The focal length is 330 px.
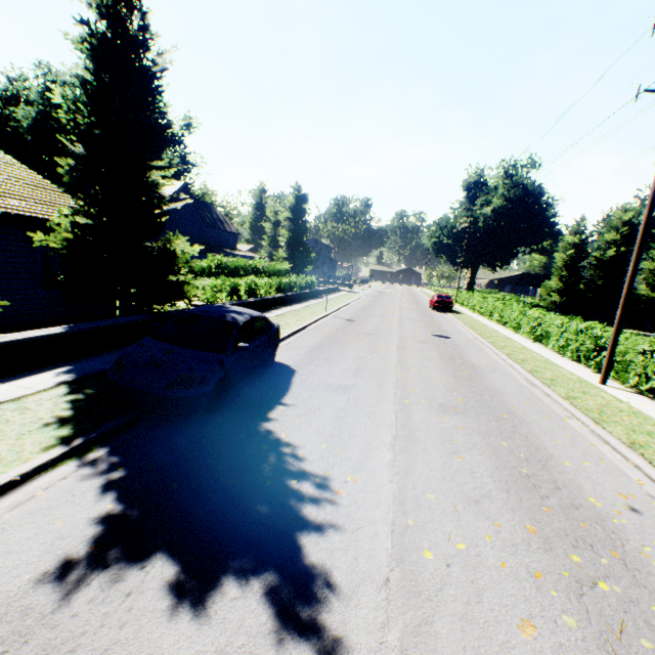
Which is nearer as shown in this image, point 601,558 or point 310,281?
point 601,558

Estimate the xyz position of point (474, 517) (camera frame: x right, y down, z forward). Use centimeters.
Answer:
(188, 243, 419)

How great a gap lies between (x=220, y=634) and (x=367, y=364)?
27.5 ft

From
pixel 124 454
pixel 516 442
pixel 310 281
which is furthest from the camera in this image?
pixel 310 281

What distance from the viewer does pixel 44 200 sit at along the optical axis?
1115cm

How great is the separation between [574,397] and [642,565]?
654cm

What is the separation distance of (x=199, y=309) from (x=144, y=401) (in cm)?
271

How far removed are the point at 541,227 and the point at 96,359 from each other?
68.9 meters

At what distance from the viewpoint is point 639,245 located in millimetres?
10203

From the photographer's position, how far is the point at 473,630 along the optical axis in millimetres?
2814

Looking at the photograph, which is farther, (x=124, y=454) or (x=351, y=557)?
(x=124, y=454)

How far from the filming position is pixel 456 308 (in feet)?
120

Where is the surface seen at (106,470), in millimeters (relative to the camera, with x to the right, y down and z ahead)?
(-2909, 1883, 4320)

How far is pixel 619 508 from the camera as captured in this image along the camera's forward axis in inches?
186

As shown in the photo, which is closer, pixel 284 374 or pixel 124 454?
pixel 124 454

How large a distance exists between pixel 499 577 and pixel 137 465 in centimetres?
456

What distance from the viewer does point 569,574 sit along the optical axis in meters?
3.49

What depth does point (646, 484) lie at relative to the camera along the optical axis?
5.44 m

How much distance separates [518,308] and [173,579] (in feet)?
81.5

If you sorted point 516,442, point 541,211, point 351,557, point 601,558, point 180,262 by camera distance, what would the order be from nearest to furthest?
1. point 351,557
2. point 601,558
3. point 516,442
4. point 180,262
5. point 541,211

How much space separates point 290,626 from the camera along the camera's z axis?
106 inches

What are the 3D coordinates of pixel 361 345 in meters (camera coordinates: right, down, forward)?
(1.39, 0.73, 13.29)

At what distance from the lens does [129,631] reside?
253 cm
